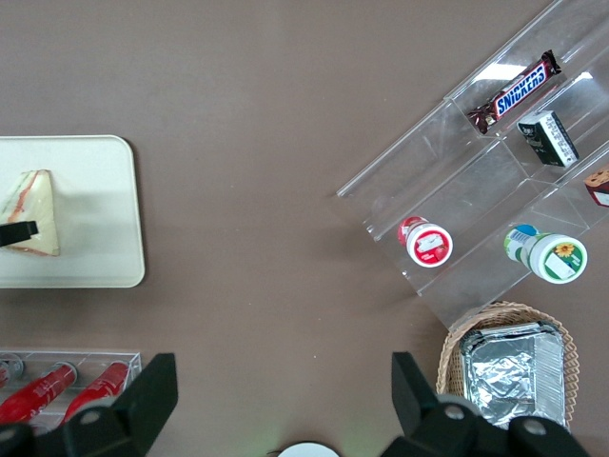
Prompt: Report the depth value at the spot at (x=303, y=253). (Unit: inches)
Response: 25.0 inches

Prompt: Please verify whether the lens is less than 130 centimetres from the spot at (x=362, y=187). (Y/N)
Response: Y

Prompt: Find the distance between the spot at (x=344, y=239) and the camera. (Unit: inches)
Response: 24.7 inches

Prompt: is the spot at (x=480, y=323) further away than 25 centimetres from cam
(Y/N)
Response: Y

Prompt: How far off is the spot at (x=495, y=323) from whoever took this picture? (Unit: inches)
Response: 23.9 inches

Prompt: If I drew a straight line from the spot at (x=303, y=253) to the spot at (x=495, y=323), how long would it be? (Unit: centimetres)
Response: 32.8 centimetres

